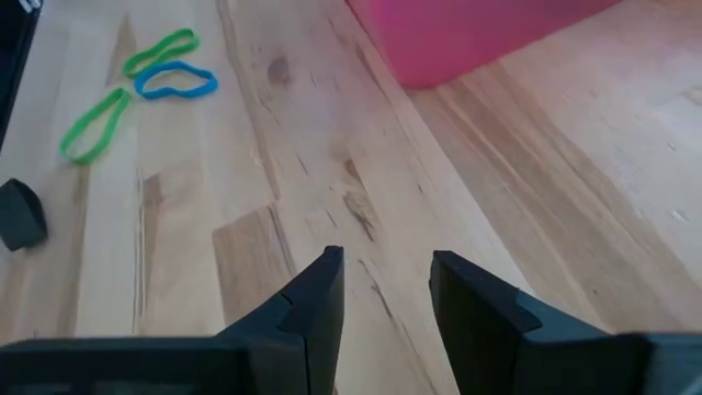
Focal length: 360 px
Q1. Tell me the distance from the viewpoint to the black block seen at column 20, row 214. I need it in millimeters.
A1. About 229 millimeters

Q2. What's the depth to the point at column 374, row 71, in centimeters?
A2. About 22.3 centimeters

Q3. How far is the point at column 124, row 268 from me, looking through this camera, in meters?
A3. About 0.204 meters

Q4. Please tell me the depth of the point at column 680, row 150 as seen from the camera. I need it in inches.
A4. About 5.9 inches

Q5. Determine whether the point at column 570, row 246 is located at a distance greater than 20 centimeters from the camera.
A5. No

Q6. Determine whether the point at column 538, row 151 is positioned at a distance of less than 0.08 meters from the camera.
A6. No

